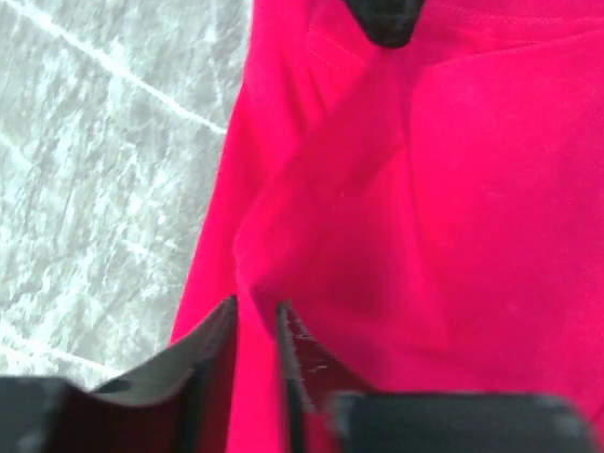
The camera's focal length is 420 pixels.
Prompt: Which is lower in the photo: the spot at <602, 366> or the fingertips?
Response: The spot at <602, 366> is lower in the photo.

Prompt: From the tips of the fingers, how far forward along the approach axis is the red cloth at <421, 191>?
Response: Estimated 4.9 centimeters.

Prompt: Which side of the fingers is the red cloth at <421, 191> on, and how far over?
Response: 6.6 centimeters to the right, more or less.

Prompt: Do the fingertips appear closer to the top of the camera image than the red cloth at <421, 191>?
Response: No.

